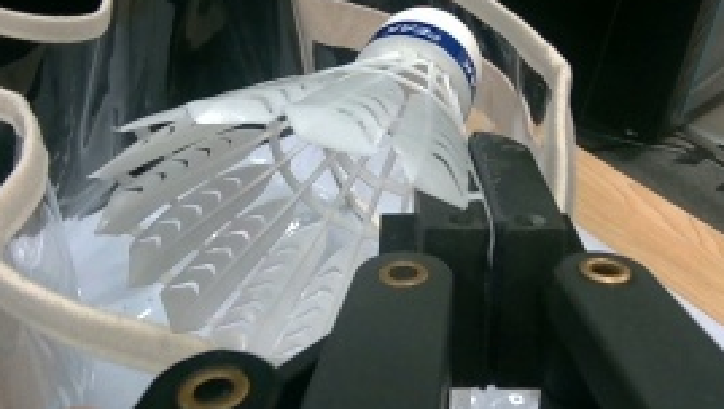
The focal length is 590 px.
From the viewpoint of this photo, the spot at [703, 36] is 1.375 m away.
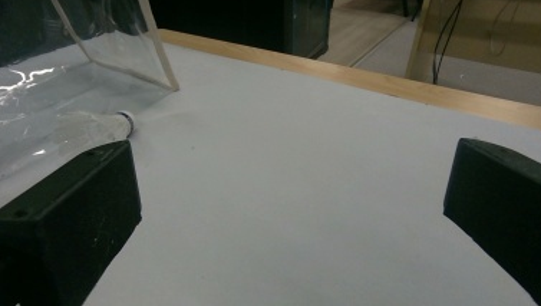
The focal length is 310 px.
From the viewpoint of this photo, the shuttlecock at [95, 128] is 0.315 m away.
